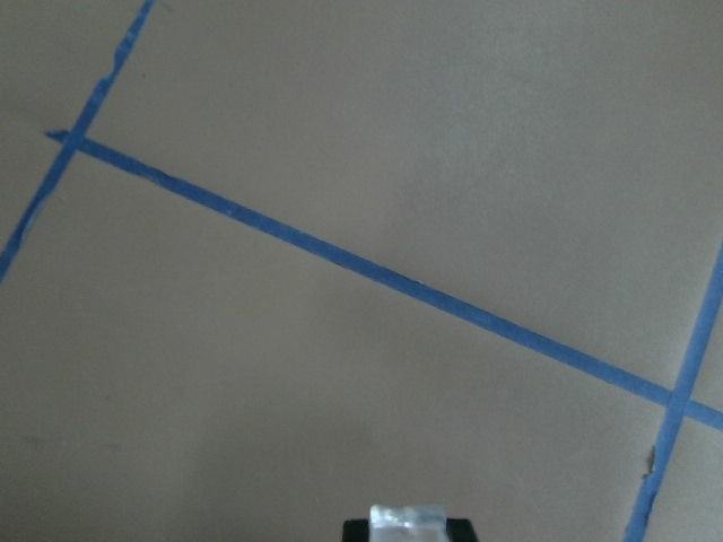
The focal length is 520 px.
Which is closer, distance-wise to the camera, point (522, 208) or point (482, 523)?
point (482, 523)

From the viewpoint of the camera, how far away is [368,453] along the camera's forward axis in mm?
300

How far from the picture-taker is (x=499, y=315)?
31.1 centimetres

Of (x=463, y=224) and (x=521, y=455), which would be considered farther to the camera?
(x=463, y=224)

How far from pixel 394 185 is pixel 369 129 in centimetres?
4.1

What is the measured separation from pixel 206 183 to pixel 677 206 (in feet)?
0.957

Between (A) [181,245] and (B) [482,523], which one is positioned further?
(A) [181,245]

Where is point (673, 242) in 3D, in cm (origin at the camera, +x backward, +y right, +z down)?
(-31.5, 18.8, -1.6)

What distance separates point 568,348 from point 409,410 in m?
0.100

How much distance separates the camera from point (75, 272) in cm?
32.2

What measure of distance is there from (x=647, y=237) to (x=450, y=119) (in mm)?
141

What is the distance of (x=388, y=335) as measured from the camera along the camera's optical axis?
1.019 feet

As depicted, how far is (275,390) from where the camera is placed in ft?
1.007

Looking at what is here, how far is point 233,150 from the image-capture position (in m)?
0.333

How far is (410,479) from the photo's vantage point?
0.973 ft

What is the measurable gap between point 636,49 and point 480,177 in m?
0.135

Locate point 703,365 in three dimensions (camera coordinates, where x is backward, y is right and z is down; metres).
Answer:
(-0.303, 0.198, 0.056)

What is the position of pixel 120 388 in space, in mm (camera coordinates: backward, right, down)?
(-309, -144, 71)

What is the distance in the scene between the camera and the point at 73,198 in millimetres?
330

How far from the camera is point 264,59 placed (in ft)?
1.126

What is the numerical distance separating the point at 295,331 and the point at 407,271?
0.076 metres
